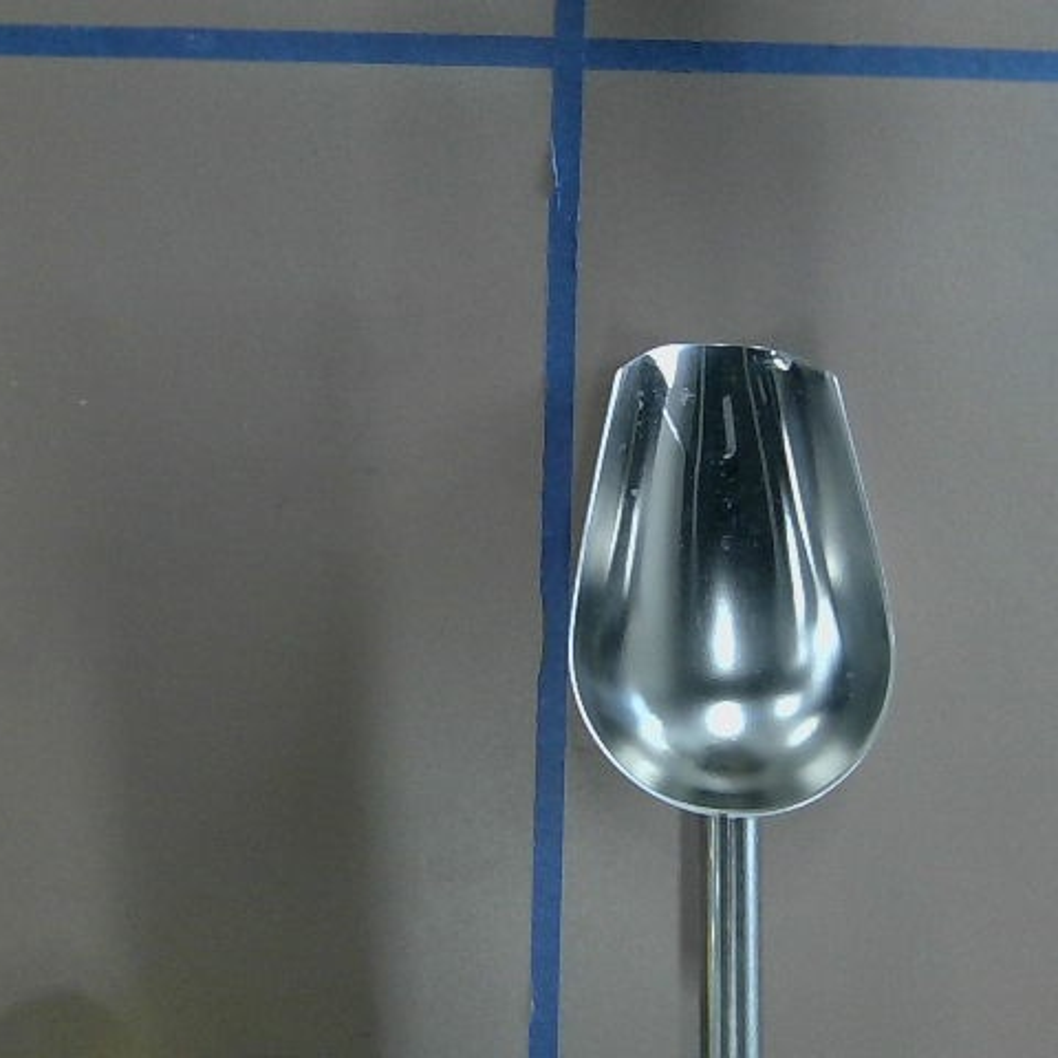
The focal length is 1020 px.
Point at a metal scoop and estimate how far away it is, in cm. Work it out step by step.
Pixel: (730, 594)
Edge pixels: (576, 700), (887, 700)
Span in the image = 887 - 576 = 311 px
Real span ≈ 9.6 cm
Depth = focal length · real span / span in the image = 1020 · 9.6 / 311 = 31.5 cm
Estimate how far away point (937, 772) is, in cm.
34.9
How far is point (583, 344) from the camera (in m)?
0.340
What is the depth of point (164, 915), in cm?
34.7
